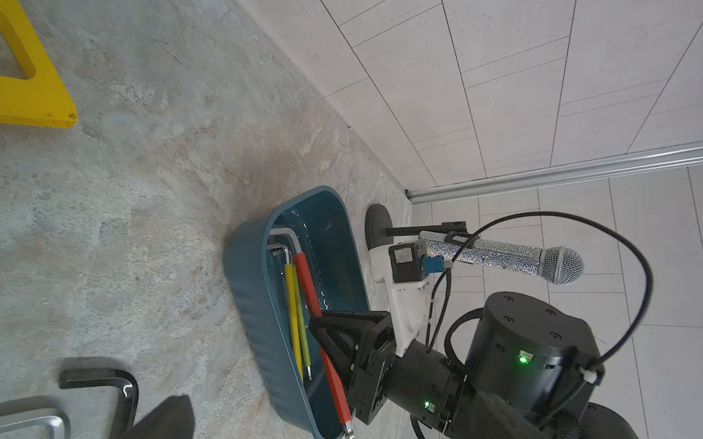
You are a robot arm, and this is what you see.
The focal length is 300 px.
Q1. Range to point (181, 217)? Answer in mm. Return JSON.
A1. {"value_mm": 248}

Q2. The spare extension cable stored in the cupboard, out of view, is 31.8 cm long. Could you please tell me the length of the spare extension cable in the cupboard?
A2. 31.8 cm

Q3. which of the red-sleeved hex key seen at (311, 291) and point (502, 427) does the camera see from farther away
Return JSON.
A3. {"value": "red-sleeved hex key seen at (311, 291)"}

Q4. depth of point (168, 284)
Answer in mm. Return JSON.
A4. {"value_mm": 232}

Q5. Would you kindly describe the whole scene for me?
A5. A black robotic arm with a gripper is reaching over a blue container that holds tools with coloured sleeves. The container sits on a mottled grey and beige surface, with a sparkly microphone and a pale tiled wall nearby. Part of a yellow object and some bent metal tools are also visible at the edges of the view.

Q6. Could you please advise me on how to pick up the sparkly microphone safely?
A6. Grip its handle gently, minding nearby cables.

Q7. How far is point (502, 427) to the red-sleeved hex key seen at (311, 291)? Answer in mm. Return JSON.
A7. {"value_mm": 292}

